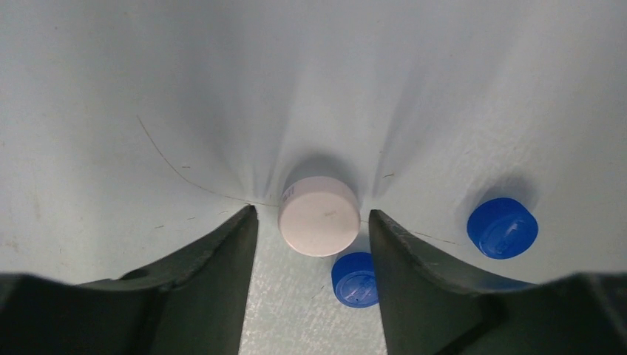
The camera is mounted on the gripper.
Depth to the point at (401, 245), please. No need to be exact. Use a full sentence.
The point at (401, 245) is at a depth of 10 cm.

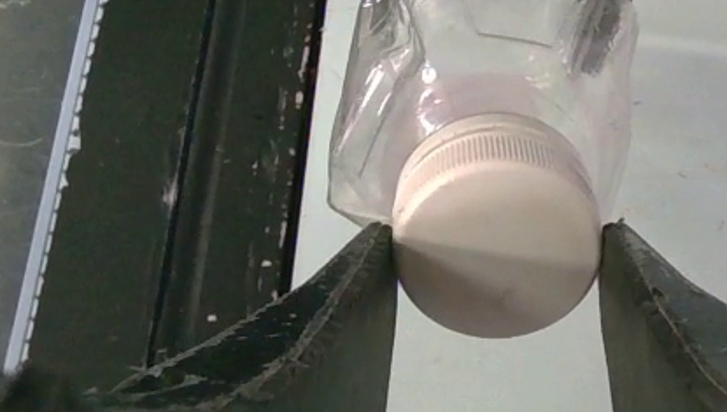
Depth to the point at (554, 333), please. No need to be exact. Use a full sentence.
The point at (554, 333) is at a depth of 41 cm.

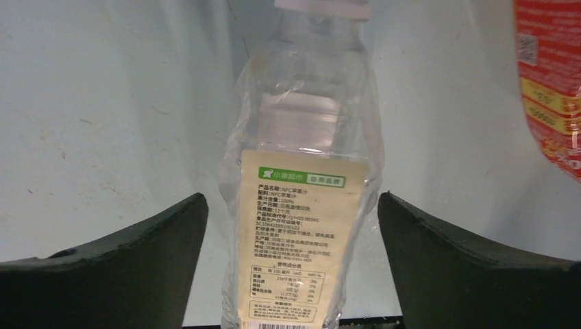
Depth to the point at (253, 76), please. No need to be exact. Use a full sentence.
The point at (253, 76) is at a depth of 18 cm.

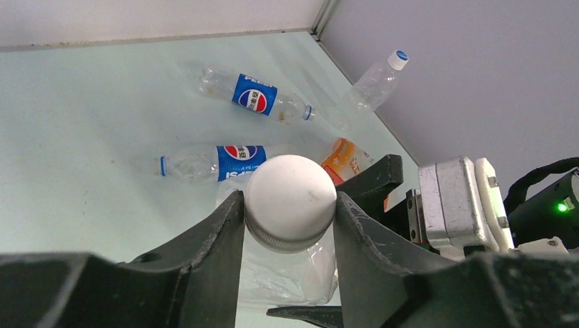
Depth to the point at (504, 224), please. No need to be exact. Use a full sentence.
The point at (504, 224) is at a depth of 13 cm.

